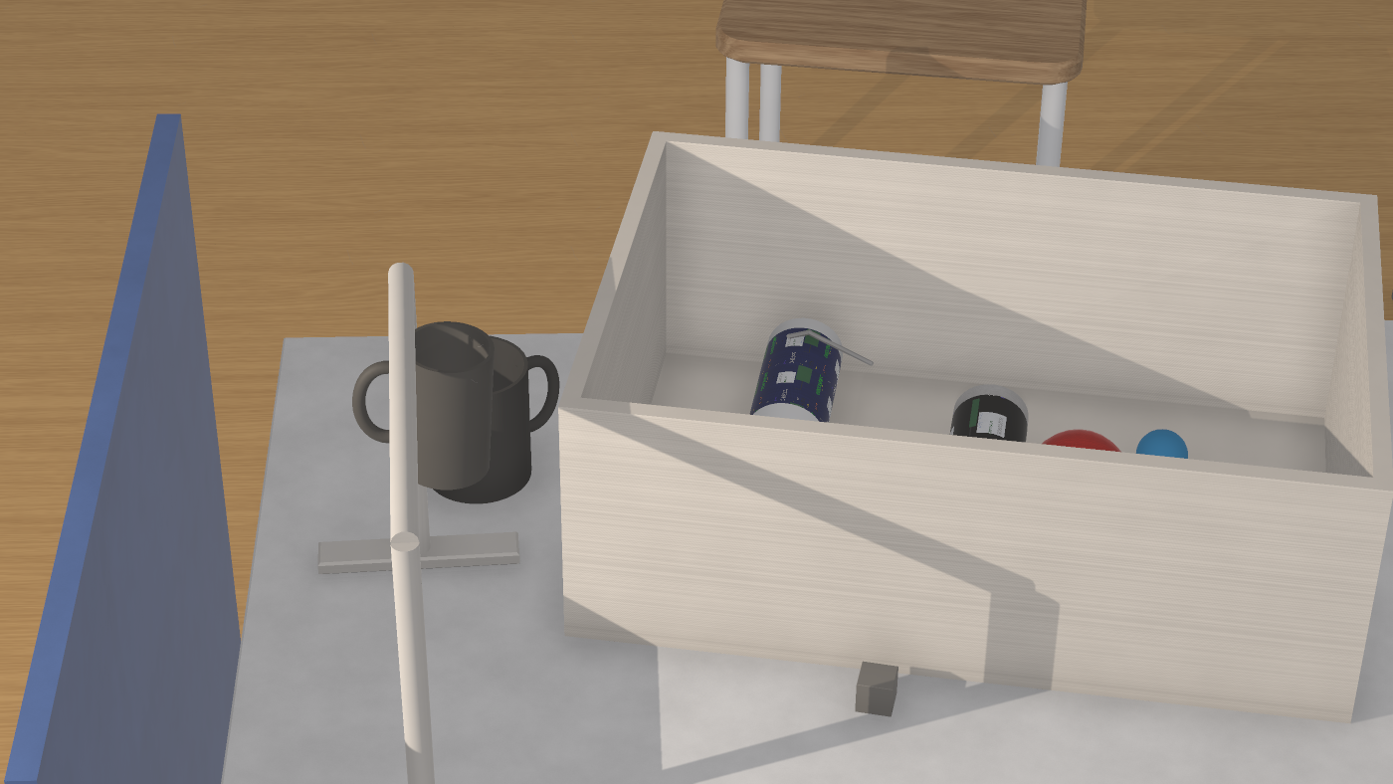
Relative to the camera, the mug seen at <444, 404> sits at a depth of 2.09m.
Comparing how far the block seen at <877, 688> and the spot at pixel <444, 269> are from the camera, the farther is the spot at pixel <444, 269>.
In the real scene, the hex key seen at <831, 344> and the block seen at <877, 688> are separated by 0.38m, point to point.
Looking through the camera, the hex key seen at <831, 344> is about 2.42m away.
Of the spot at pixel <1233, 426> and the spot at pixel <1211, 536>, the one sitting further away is the spot at pixel <1233, 426>.
